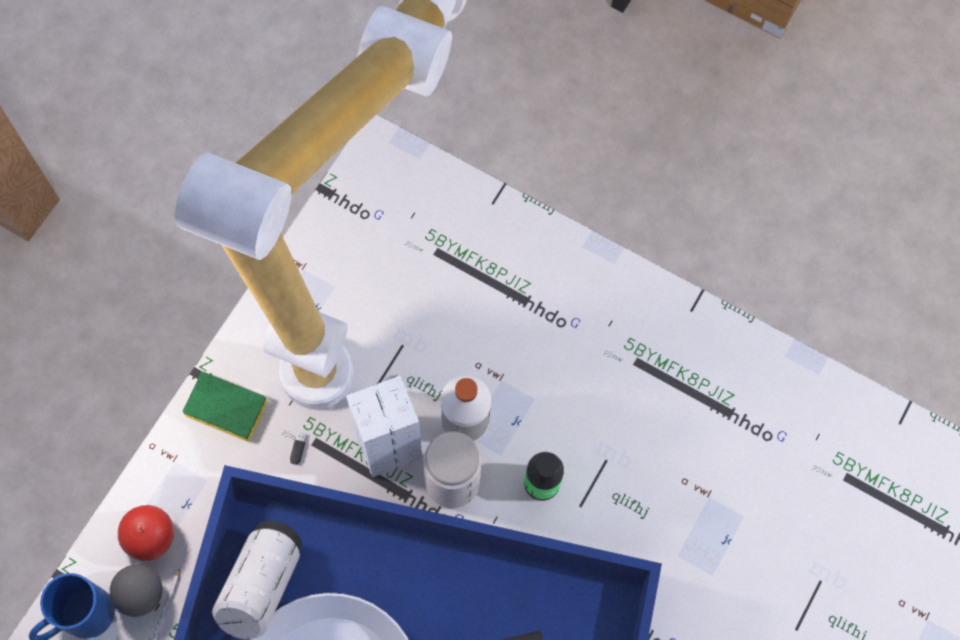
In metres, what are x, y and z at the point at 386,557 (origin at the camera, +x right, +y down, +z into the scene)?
(-0.128, 0.325, 1.979)

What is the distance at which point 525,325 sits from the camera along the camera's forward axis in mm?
2095

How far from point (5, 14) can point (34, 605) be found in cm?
180.4

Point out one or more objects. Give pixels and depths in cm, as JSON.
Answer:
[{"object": "box", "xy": [386, 425], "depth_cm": 183.9}, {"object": "jar", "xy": [258, 580], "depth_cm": 185.6}]

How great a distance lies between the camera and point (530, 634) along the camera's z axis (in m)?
1.879

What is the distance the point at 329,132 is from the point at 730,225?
1.822 metres

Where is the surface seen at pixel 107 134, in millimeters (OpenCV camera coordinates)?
(-829, -413, 3213)

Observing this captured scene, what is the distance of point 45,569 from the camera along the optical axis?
113.98 inches

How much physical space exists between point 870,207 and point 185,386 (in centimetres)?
174.0

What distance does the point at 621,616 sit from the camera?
1.957m

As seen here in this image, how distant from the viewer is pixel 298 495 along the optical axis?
6.434 feet

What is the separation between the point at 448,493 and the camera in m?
1.912

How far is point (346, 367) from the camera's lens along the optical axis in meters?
2.034

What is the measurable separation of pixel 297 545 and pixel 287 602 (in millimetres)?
85

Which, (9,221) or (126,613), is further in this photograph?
(9,221)

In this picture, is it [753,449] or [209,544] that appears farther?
[753,449]

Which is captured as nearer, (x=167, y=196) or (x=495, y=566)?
(x=495, y=566)

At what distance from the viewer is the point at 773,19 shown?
10.714 feet
